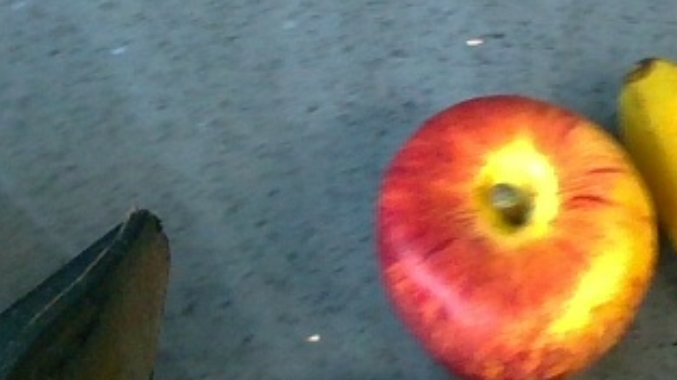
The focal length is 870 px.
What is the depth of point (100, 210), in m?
0.26
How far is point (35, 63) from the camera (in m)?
0.29
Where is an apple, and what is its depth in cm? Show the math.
Pixel: (515, 232)
Edges: (450, 107), (581, 369)
Size in the image = √((581 − 450)² + (369 − 107)²) = 293 px
True size ≈ 7.0 cm
Depth = focal length × true size / size in the image = 870 × 7.0 / 293 = 20.8 cm
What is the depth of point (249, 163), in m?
0.27
